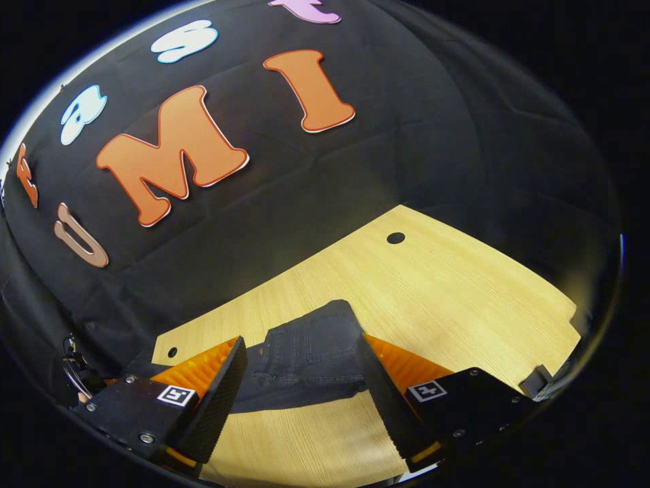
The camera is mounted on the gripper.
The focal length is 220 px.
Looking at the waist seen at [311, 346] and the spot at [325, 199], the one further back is the spot at [325, 199].
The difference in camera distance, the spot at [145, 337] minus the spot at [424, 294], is 15.9 cm.
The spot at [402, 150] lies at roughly 64.0 cm from the camera.
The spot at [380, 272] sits 54.8 cm from the camera.
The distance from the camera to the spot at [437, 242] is 55.9 cm.
